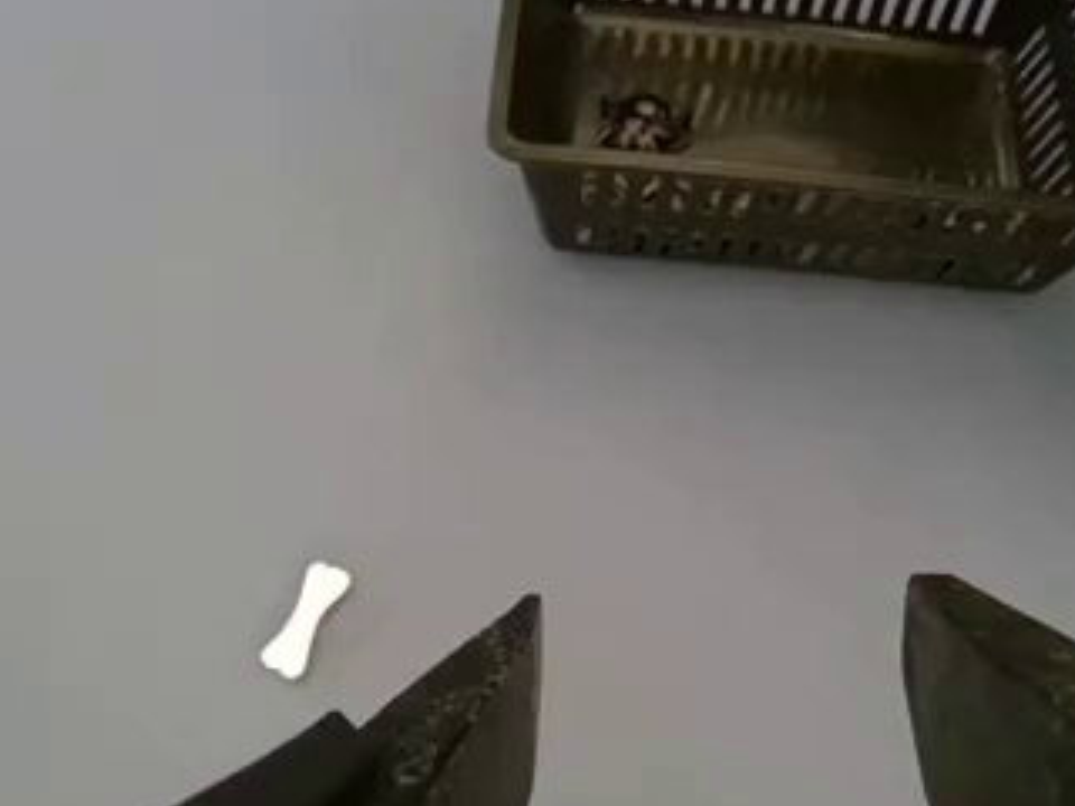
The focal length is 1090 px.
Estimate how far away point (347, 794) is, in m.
0.063
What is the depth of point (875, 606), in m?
0.246
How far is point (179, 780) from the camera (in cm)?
21.9
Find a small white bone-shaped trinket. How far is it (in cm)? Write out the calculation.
Position in the image: (310, 622)
Opposite edges: (276, 674), (334, 564)
Span in the image = √((334 − 276)² + (674 − 564)²) = 124 px
Physical span ≈ 2.6 cm
Distance from the camera = focal length × physical span / span in the image = 1090 × 2.6 / 124 = 22.9 cm
